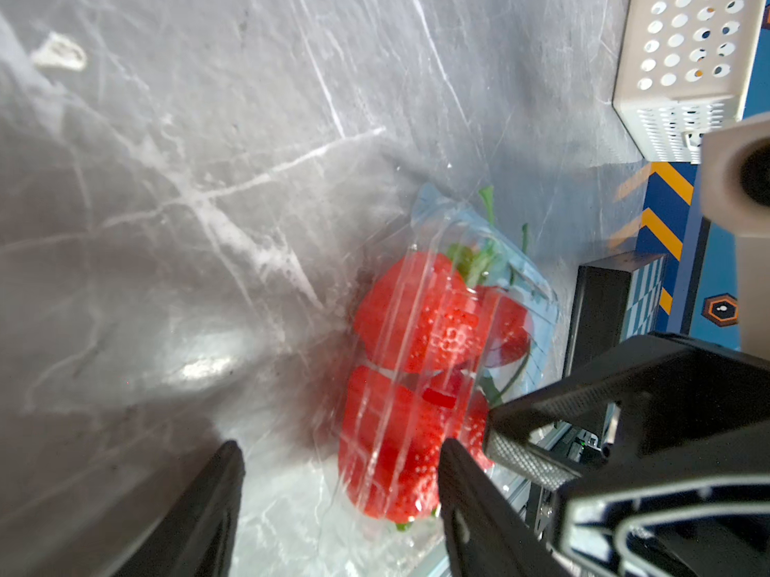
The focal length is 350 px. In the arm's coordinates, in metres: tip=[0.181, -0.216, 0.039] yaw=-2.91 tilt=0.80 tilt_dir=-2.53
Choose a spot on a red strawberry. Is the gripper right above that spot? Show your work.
Red strawberry: pixel (444, 337)
Spot straight below the gripper: (291, 417)
Offset right in the image ≈ 0.042 m
Offset up in the image ≈ 0.023 m
Image right, in the arm's axes = (cos(yaw), sin(yaw)) = (cos(-2.91), sin(-2.91)) = (-0.973, -0.230)
Image up, in the arm's axes = (-sin(yaw), cos(yaw)) = (0.230, -0.973)
Move = offset right · image right + offset up · image up = 0.042 · (-0.973, -0.230) + 0.023 · (0.230, -0.973) = (-0.036, -0.032) m
New position = tip + move = (0.181, -0.216) + (-0.036, -0.032) = (0.145, -0.248) m
Distance to move = √((-0.036)² + (-0.032)²) = 0.048 m
Lined up (within 0.02 m)? 0.048 ≥ 0.02, so no
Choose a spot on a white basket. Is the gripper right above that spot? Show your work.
White basket: pixel (699, 0)
Spot straight below the gripper: (291, 417)
Offset right in the image ≈ 0.358 m
Offset up in the image ≈ 0.203 m
Image right, in the arm's axes = (cos(yaw), sin(yaw)) = (cos(-2.91), sin(-2.91)) = (-0.973, -0.230)
Image up, in the arm's axes = (-sin(yaw), cos(yaw)) = (0.230, -0.973)
Move = offset right · image right + offset up · image up = 0.358 · (-0.973, -0.230) + 0.203 · (0.230, -0.973) = (-0.302, -0.280) m
New position = tip + move = (0.181, -0.216) + (-0.302, -0.280) = (-0.121, -0.496) m
Distance to move = √((-0.302)² + (-0.280)²) = 0.412 m
Lined up (within 0.02 m)? 0.412 ≥ 0.02, so no
